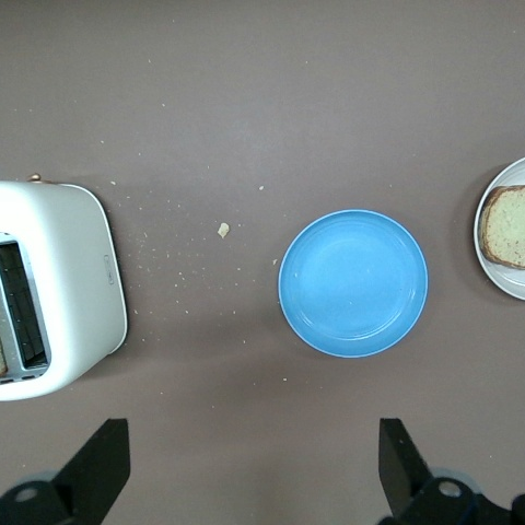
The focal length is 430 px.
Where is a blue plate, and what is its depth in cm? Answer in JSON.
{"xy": [352, 273], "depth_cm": 57.9}
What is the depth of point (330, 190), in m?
0.569
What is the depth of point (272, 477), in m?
0.621
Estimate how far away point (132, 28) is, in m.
0.537
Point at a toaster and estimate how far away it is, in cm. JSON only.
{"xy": [36, 235], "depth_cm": 41.1}
